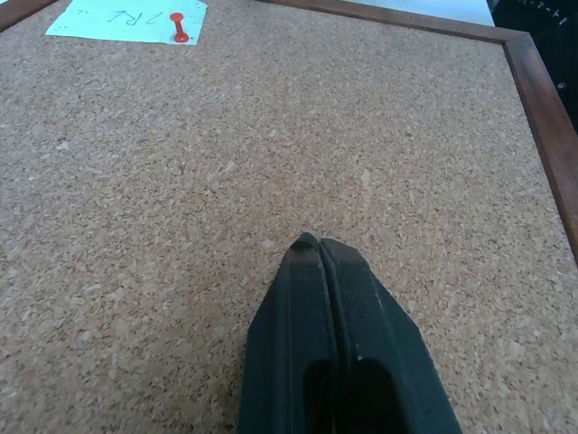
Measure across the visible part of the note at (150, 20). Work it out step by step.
Actual size ≈ 7.6 cm
Endpoints: (59, 16), (202, 23)
Apparent size = √((202 - 59)² + (23 - 16)²) = 143 px
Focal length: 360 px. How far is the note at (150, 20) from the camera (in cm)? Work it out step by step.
Depth = focal length × actual size / apparent size = 360 × 7.6 / 143 = 19.1 cm
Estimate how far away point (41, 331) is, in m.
0.09
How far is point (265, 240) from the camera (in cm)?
10.9
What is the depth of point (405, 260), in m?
0.11
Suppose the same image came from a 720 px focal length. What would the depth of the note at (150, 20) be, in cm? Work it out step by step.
Depth = focal length × actual size / apparent size = 720 × 7.6 / 143 = 38.3 cm
